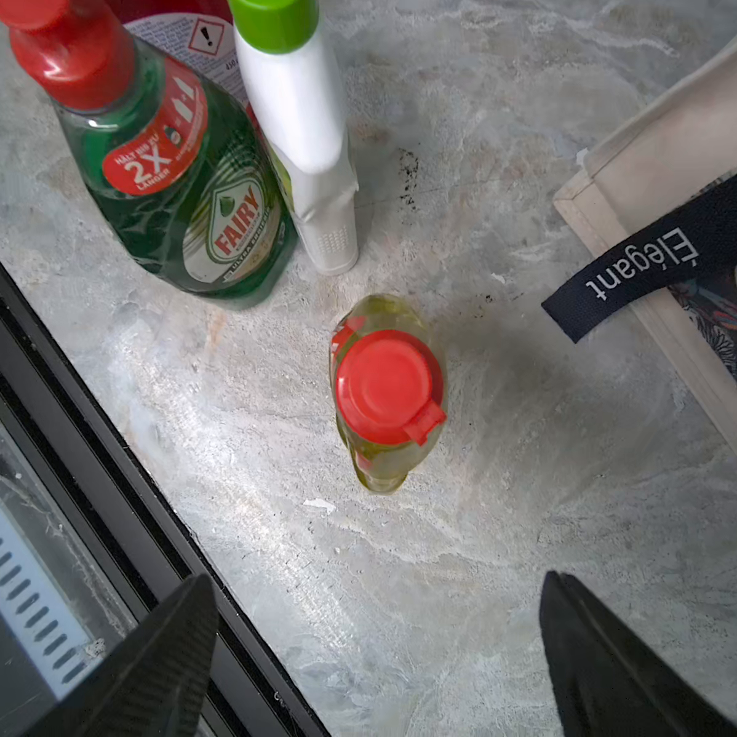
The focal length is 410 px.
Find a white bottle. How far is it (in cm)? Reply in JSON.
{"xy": [287, 58], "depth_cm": 14.8}
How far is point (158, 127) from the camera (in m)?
0.14
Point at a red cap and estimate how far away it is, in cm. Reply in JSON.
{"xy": [69, 40], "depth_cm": 11.4}
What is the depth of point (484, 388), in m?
0.31
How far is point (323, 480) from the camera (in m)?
0.30
